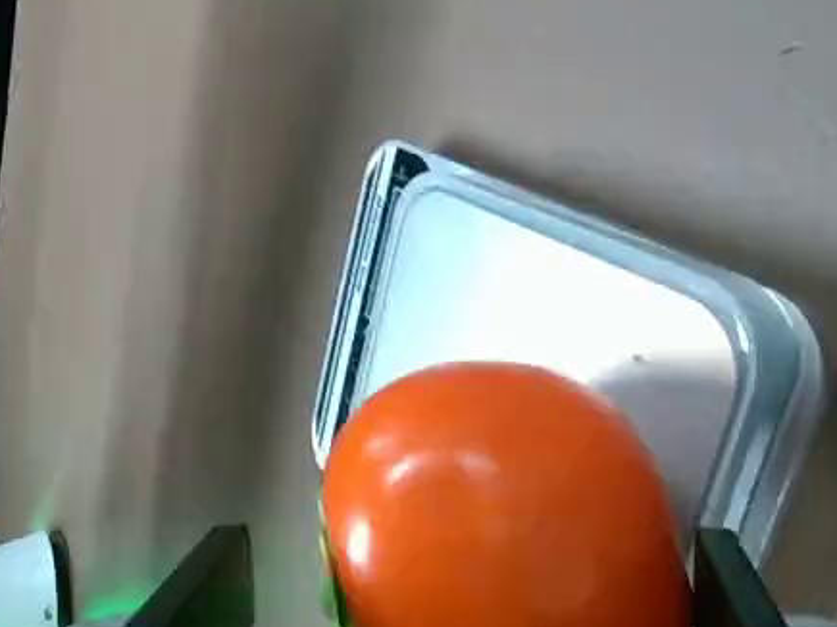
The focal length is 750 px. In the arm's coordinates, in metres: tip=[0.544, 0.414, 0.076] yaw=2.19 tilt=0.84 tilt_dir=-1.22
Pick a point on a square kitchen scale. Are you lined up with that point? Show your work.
Square kitchen scale: pixel (466, 268)
Spot straight below the gripper: (477, 533)
Error right in the image ≈ -0.053 m
Error up in the image ≈ 0.061 m
Image right, in the arm's axes = (cos(yaw), sin(yaw)) = (cos(2.19), sin(2.19)) = (-0.580, 0.814)
Image up, in the arm's axes = (-sin(yaw), cos(yaw)) = (-0.814, -0.580)
Move = error right × image right + error up × image up = -0.053 × (-0.580, 0.814) + 0.061 × (-0.814, -0.580) = (-0.019, -0.079) m
Target = tip + move = (0.544, 0.414) + (-0.019, -0.079) = (0.525, 0.335) m
Distance to move = √((-0.019)² + (-0.079)²) = 0.081 m
Lined up (within 0.02 m)? 0.081 ≥ 0.02, so no
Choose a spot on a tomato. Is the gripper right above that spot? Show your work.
Tomato: pixel (501, 518)
Spot straight below the gripper: (477, 533)
Error right in the image ≈ 0.028 m
Error up in the image ≈ 0.010 m
Image right, in the arm's axes = (cos(yaw), sin(yaw)) = (cos(2.19), sin(2.19)) = (-0.580, 0.814)
Image up, in the arm's axes = (-sin(yaw), cos(yaw)) = (-0.814, -0.580)
Move = error right × image right + error up × image up = 0.028 × (-0.580, 0.814) + 0.010 × (-0.814, -0.580) = (-0.024, 0.017) m
Target = tip + move = (0.544, 0.414) + (-0.024, 0.017) = (0.520, 0.431) m
Distance to move = √((-0.024)² + 0.017²) = 0.029 m
Lined up (within 0.02 m)? 0.029 ≥ 0.02, so no
